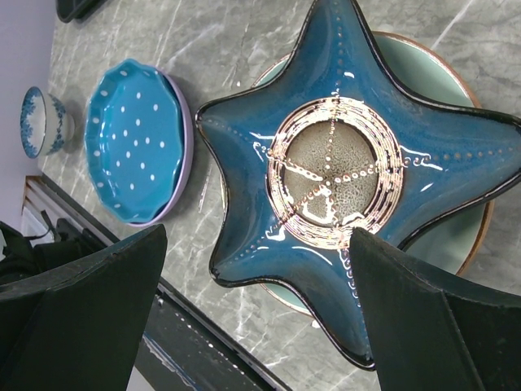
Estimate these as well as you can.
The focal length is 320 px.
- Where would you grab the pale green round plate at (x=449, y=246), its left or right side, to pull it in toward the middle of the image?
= left
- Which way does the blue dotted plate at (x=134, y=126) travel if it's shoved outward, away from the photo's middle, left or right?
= left
